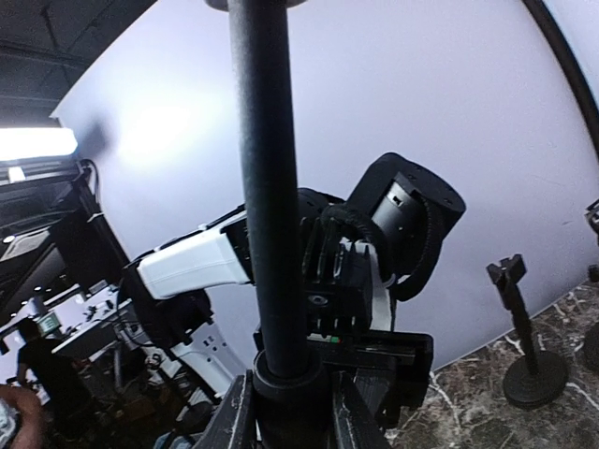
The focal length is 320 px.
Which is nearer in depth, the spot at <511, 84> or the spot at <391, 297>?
The spot at <391, 297> is closest.
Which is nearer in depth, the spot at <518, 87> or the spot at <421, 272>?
The spot at <421, 272> is closest.
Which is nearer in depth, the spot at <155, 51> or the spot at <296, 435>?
The spot at <296, 435> is closest.
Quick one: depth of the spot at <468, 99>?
Approximately 18.5 in.
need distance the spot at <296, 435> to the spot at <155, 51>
roughly 26.7 in
